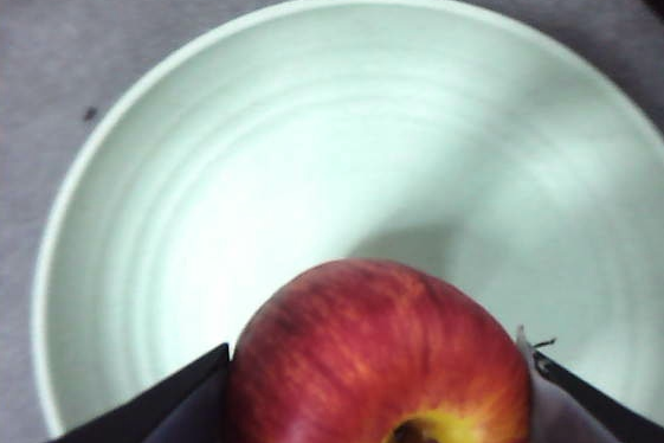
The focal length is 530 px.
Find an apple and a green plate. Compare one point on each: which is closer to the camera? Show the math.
Apple: pixel (375, 384), depth ≈ 9.7 cm
Green plate: pixel (418, 129), depth ≈ 17.4 cm
Depths: 9.7 < 17.4
Answer: apple
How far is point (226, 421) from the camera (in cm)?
10.9
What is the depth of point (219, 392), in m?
0.113
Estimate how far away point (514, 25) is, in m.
0.155
